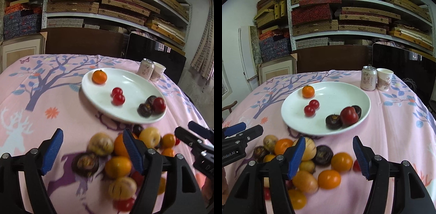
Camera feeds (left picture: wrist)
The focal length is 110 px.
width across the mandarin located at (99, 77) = 4.7 cm
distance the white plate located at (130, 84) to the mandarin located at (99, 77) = 13.1 cm
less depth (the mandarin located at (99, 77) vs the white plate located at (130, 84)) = the mandarin
